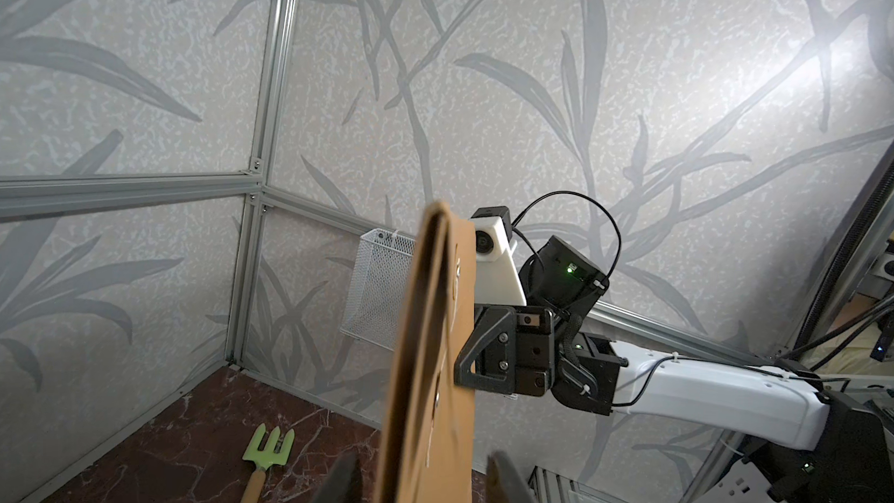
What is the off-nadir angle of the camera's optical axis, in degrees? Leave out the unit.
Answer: 76
